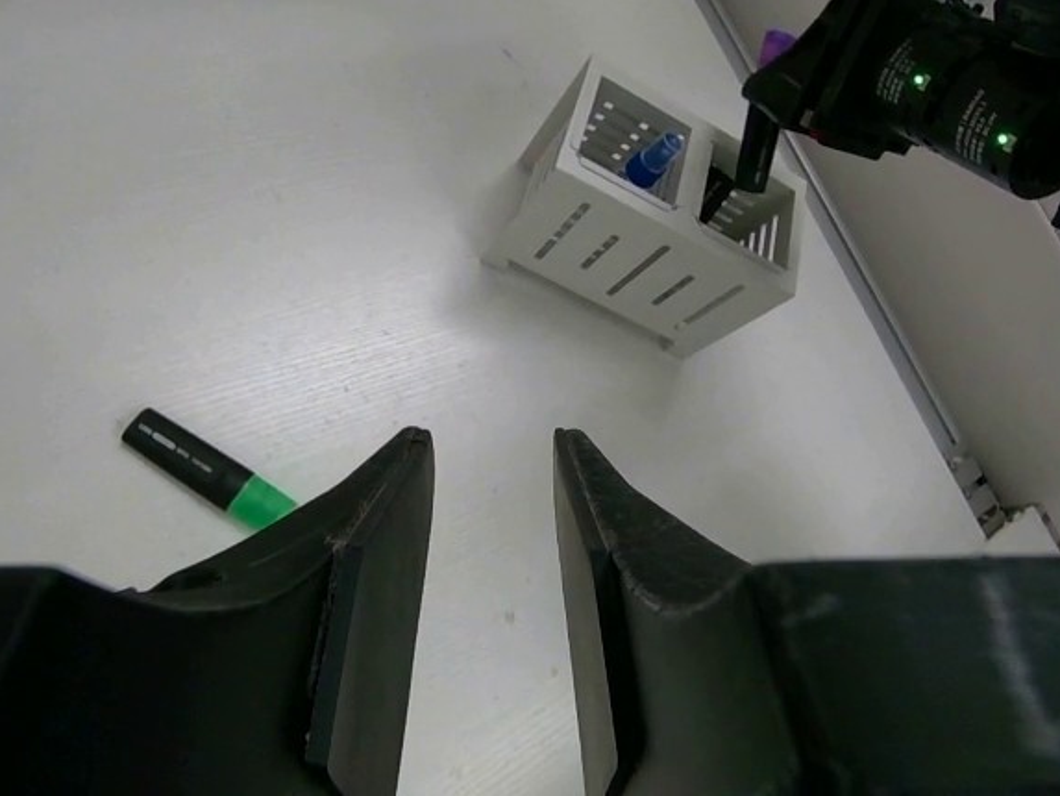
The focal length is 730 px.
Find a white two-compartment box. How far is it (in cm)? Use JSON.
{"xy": [631, 248], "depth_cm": 49.2}
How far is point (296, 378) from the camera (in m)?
0.466
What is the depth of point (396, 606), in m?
0.110
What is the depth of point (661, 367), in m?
0.588
